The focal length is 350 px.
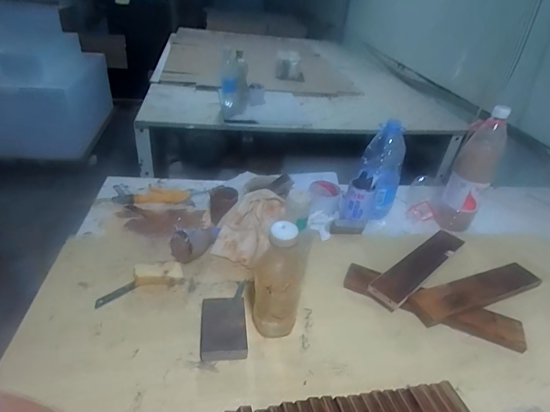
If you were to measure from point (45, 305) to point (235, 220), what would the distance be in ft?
1.17

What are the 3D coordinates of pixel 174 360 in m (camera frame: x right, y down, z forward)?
(-0.151, 0.233, 0.524)

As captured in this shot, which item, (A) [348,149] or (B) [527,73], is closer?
(B) [527,73]

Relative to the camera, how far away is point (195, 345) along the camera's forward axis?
53.9 centimetres

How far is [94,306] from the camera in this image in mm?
578

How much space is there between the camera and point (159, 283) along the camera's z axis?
62.4cm

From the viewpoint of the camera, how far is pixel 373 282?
64.8 cm

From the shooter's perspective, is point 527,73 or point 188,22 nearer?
point 527,73

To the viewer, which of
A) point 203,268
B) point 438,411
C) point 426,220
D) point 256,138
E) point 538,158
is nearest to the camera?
point 438,411

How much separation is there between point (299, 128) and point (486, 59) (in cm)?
86.7

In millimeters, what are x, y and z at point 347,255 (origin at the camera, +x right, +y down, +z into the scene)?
(154, 105, 736)

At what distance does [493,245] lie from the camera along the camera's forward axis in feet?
2.60

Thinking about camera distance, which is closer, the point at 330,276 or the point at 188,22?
the point at 330,276

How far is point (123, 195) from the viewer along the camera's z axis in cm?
86.6

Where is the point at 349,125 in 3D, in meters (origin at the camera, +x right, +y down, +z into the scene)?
(0.300, -0.321, 1.392)

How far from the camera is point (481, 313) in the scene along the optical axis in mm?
647

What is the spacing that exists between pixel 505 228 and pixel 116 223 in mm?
987

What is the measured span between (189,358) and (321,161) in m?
1.20

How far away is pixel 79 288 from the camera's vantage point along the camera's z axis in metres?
0.61

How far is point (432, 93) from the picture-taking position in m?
1.62

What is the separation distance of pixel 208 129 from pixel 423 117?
3.059 ft

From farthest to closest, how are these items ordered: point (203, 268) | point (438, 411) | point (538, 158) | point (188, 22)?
point (188, 22), point (538, 158), point (203, 268), point (438, 411)

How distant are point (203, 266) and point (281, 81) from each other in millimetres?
1308
